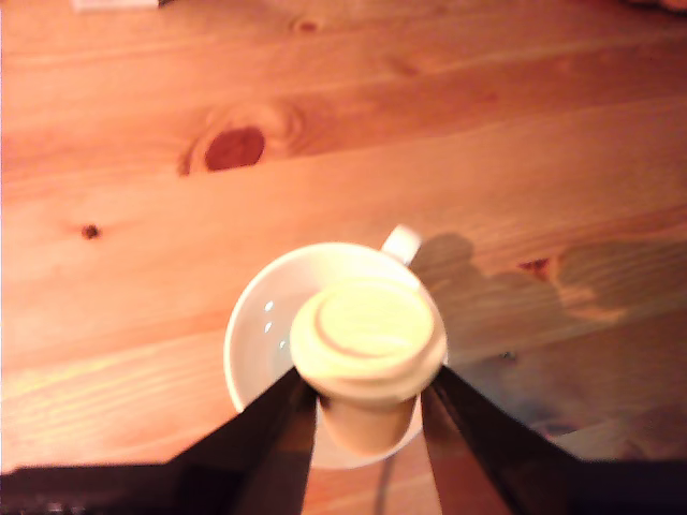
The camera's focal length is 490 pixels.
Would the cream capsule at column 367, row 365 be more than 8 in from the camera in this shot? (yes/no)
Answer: no
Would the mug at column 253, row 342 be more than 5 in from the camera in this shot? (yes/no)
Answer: yes
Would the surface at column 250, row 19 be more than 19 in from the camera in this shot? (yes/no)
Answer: no
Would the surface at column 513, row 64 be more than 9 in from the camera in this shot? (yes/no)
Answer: yes
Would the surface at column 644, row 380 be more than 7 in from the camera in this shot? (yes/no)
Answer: yes
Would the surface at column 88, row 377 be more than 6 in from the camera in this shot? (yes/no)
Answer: yes
